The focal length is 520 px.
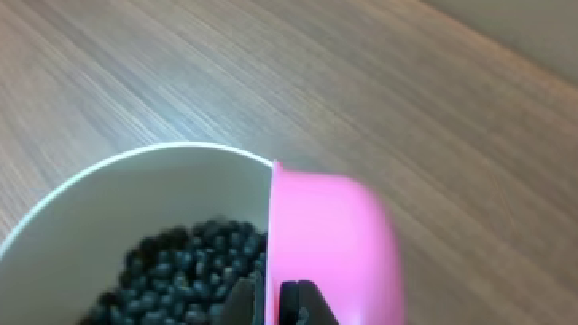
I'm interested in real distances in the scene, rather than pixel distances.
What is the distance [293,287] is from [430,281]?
245mm

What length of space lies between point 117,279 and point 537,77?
32.4 cm

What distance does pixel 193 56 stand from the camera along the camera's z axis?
1.417ft

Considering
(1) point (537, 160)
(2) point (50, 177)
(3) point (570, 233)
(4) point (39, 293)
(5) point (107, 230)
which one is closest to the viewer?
(4) point (39, 293)

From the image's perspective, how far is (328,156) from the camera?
0.37 meters

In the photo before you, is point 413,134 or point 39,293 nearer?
point 39,293

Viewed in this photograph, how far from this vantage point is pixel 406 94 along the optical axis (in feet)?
1.28

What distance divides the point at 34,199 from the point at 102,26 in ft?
0.59

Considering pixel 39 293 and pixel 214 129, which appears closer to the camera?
pixel 39 293

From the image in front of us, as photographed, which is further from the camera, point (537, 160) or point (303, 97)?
point (303, 97)

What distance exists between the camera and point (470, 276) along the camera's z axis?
1.033 ft

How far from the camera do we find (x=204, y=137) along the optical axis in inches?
15.19

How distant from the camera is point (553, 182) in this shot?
13.43 inches

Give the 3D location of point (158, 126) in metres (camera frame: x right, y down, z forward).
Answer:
(-0.101, -0.028, 0.395)

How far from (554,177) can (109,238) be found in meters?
0.28

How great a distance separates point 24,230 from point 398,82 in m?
0.28

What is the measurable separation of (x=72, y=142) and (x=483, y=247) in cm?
30.2

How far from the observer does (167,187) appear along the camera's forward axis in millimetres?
274

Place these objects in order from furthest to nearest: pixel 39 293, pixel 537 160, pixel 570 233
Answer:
pixel 537 160 > pixel 570 233 > pixel 39 293

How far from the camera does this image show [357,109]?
1.270ft

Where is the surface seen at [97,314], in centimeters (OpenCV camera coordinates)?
(-9.8, 7.7, 26.9)

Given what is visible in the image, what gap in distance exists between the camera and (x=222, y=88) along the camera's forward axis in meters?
0.41

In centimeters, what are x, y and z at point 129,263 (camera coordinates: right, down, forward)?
(-8.7, 5.5, 28.6)
